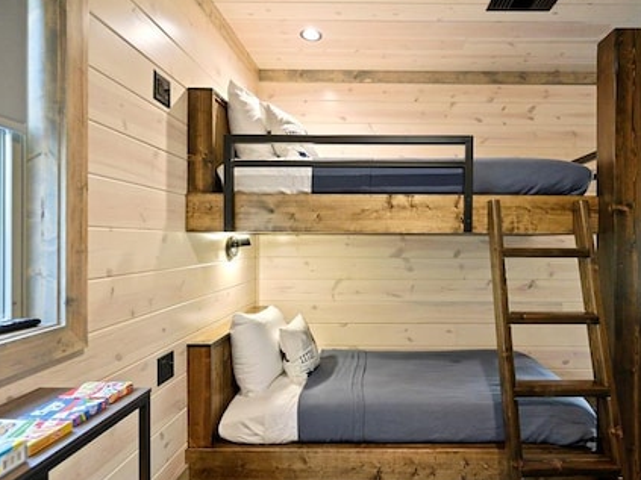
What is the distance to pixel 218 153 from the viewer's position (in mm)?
2619

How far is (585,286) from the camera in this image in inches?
84.3

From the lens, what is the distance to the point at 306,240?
12.4ft

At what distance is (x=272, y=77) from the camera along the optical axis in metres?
3.83

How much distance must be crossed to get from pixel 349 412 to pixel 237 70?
2306 mm

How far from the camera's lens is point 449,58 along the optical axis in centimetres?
339

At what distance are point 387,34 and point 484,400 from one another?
2.27m

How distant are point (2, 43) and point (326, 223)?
1352mm

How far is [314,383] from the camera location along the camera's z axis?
2.70 m

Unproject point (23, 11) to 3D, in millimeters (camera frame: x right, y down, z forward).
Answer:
(-859, -672, 1539)

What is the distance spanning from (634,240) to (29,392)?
2.35 metres

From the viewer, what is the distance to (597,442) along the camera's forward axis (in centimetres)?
218

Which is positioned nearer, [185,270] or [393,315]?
[185,270]

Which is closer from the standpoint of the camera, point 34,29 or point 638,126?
point 34,29

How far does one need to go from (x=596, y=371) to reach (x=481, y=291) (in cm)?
162

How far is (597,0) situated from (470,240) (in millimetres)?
1793

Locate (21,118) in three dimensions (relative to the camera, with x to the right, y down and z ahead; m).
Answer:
(-0.87, -0.36, 1.55)

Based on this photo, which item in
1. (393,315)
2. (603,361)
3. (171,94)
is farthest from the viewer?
(393,315)

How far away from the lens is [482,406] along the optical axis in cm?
235

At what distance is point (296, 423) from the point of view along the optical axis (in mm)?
2435

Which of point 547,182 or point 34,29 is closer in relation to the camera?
point 34,29

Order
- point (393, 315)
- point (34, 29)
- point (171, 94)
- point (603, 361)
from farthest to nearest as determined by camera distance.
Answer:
point (393, 315) → point (171, 94) → point (603, 361) → point (34, 29)

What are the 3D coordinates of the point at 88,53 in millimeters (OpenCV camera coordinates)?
(-753, -615, 1704)
